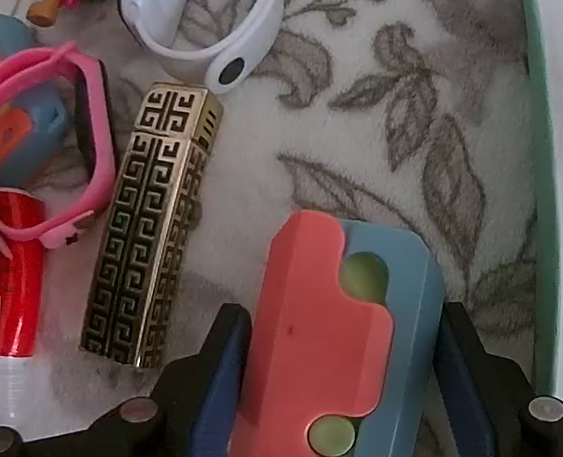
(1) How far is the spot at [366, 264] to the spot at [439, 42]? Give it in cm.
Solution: 7.4
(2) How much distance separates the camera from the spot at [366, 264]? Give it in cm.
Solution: 10.9
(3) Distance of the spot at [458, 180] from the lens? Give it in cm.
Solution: 12.8
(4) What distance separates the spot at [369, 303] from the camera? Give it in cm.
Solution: 10.5
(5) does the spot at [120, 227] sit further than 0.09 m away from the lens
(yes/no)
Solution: yes
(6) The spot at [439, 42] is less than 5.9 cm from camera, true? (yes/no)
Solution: no
